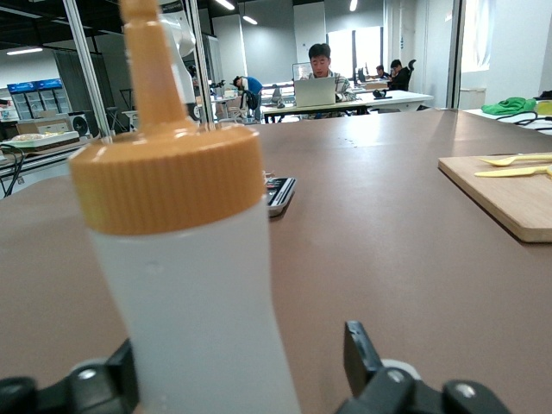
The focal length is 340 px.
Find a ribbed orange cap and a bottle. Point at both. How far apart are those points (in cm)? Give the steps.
Ribbed orange cap: pixel (169, 178), depth: about 7.2 cm
Bottle: pixel (203, 328), depth: about 8.8 cm
Offset in the image plane: about 3.9 cm
Depth offset = 8.8 - 7.2 = 1.6 cm
Straight-line distance = sqrt(offset in the image plane^2 + depth offset^2) = sqrt(3.9^2 + 1.6^2) = 4.2 cm
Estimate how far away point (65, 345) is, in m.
0.26
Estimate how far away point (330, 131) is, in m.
1.19
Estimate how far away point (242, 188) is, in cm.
8.4
